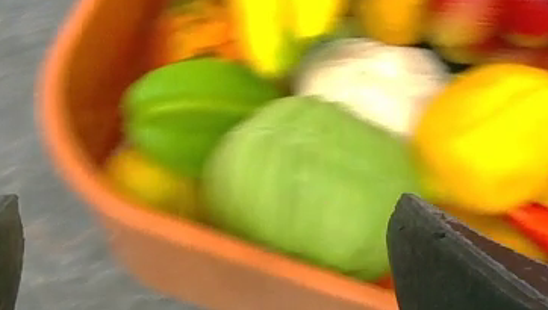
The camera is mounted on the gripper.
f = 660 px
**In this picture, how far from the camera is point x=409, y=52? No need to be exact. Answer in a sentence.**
The z-distance from the camera to point x=409, y=52 is 38 centimetres.

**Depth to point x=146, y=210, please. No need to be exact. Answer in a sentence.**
The camera is separated from point x=146, y=210 by 27 centimetres.

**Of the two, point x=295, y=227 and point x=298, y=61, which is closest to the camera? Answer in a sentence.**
Between point x=295, y=227 and point x=298, y=61, the one more in the foreground is point x=295, y=227.

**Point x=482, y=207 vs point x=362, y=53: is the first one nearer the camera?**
yep

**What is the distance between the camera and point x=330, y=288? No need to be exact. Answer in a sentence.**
The camera depth at point x=330, y=288 is 27 centimetres.

